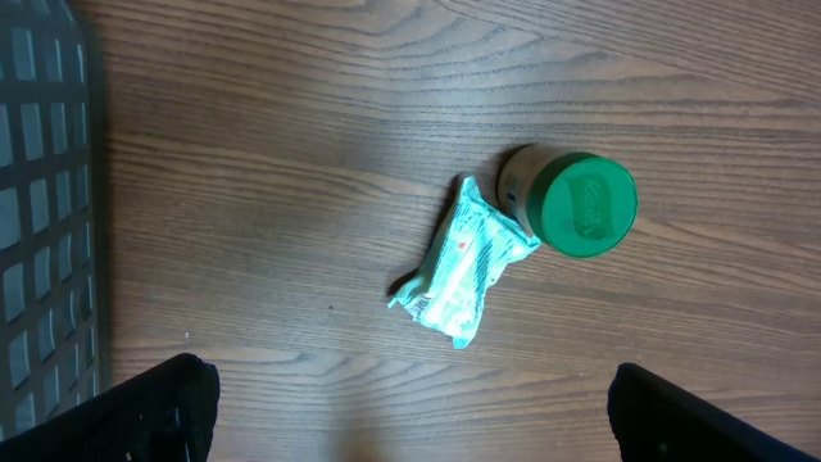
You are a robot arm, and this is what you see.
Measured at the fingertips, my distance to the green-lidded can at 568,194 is 19.5 cm.
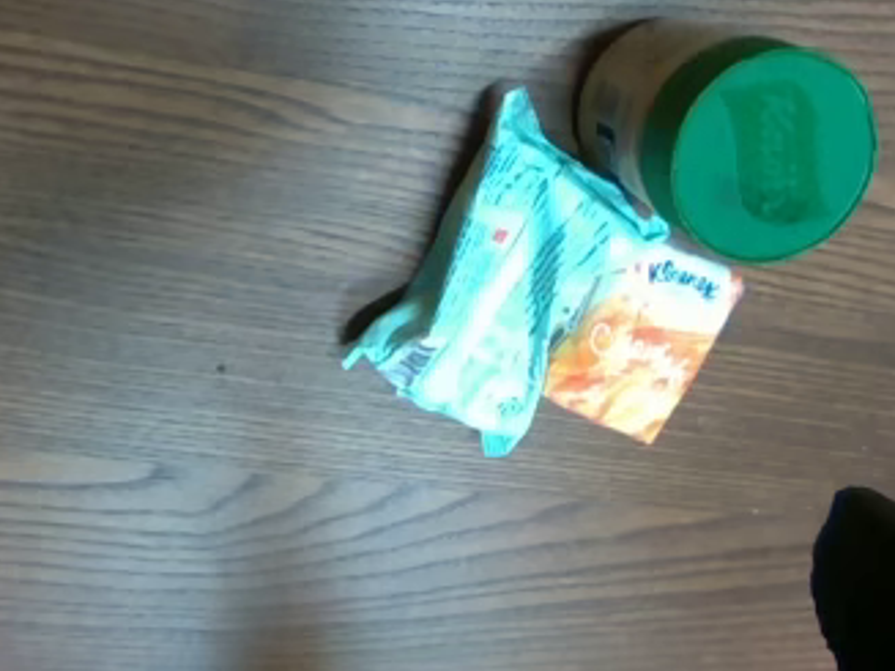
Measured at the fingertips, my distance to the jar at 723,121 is 19.3 cm.
